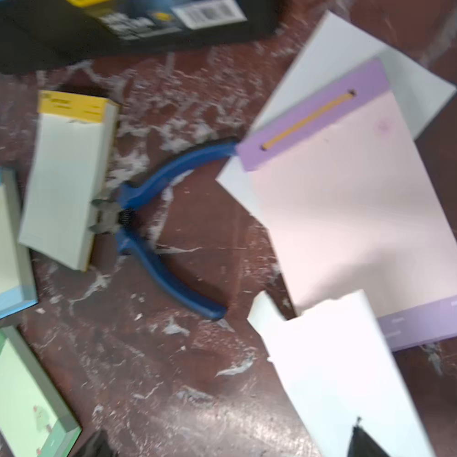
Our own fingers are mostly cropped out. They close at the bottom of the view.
The white page at <330, 355> sits on which side of the fingers, left or right? right
What's the range from the camera to the white page at <330, 355>? ~18.0 cm
